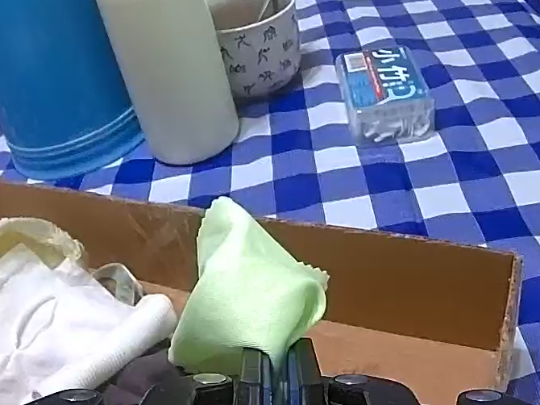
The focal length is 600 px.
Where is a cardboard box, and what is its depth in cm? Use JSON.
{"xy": [407, 287], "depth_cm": 24.5}
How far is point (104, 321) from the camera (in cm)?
25.9
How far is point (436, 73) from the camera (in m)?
0.44
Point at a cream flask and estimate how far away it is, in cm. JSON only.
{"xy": [157, 29], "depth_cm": 34.7}
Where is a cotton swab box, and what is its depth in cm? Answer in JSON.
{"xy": [387, 93], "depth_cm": 37.8}
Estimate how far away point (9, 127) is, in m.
0.42
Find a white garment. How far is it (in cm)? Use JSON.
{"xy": [36, 327], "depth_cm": 25.1}
